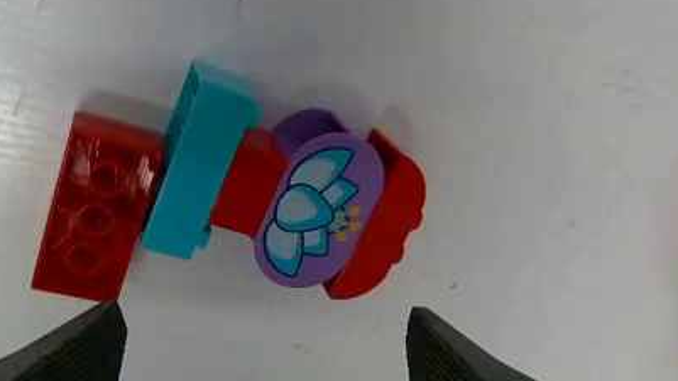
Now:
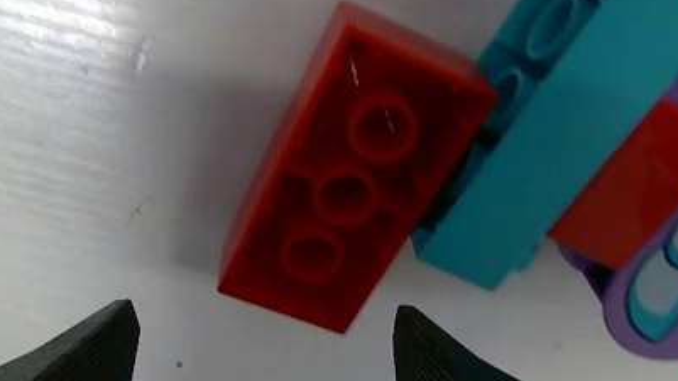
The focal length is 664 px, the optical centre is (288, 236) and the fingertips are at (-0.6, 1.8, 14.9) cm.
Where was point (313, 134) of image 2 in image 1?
[67, 187]
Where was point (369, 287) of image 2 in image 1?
[122, 272]
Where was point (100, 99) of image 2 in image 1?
out of view
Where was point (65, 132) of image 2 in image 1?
out of view
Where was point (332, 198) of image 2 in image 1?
[88, 222]
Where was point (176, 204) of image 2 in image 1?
[0, 242]
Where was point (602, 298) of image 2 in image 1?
[253, 255]
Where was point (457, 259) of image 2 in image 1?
[163, 244]
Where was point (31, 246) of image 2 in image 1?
out of view
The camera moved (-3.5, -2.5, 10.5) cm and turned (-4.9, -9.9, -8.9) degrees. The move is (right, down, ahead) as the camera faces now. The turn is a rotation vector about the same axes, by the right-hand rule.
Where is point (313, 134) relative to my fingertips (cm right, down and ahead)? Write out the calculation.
Match in image 1: (67, 187)
Lens distortion: small
With the camera's turn undone = (67, 187) rotated by (4.9, 9.9, 8.9) degrees = (201, 109)
Shift in x = 201 - 313 = -112 px
Pixels from centre = 201 - 288 = -87 px
Depth = (focal length * move right - pixels from centre * move ahead) / shift = (664 * (-3.5) - (-87) * 10.5) / (-112) = (-2324 - (-913.5)) / (-112) = -1410.5 / (-112) = 12.6 cm
Right of the camera = (x - centre x) * depth / focal length = (313 - 288) * 12.6 / 664 = 0.5 cm
Down from the camera = (y - centre y) * depth / focal length = (134 - 236) * 12.6 / 664 = -1.9 cm
From the fingertips = (right, down, depth) - fingertips = (0.5, -1.9, 12.6) - (-0.6, 1.8, 14.9) = (1.1, -3.7, -2.3) cm
Between the fingers? no
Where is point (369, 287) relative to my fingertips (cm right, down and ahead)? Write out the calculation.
Match in image 1: (122, 272)
Lens distortion: small
With the camera's turn undone = (122, 272) rotated by (4.9, 9.9, 8.9) degrees = (240, 198)
Shift in x = 240 - 369 = -129 px
Pixels from centre = 240 - 288 = -48 px
Depth = (focal length * move right - pixels from centre * move ahead) / shift = (664 * (-3.5) - (-48) * 10.5) / (-129) = (-2324 - (-504)) / (-129) = -1820 / (-129) = 14.1 cm
Right of the camera = (x - centre x) * depth / focal length = (369 - 288) * 14.1 / 664 = 1.7 cm
Down from the camera = (y - centre y) * depth / focal length = (287 - 236) * 14.1 / 664 = 1.1 cm
From the fingertips = (right, down, depth) - fingertips = (1.7, 1.1, 14.1) - (-0.6, 1.8, 14.9) = (2.3, -0.7, -0.8) cm
Between the fingers? maybe
